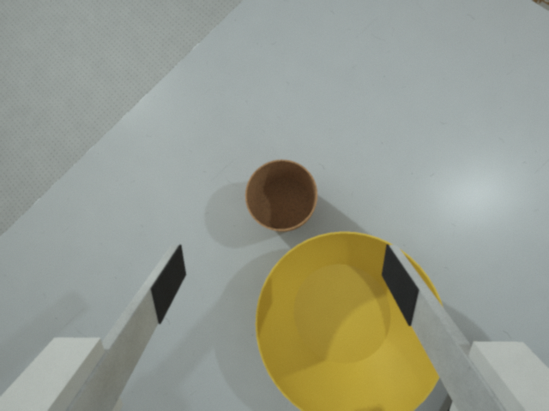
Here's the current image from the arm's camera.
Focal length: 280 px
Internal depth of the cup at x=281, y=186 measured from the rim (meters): 0.044 m
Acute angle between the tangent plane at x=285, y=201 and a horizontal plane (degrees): 0 degrees
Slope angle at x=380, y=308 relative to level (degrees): 0 degrees
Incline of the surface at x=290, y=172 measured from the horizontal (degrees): 84 degrees
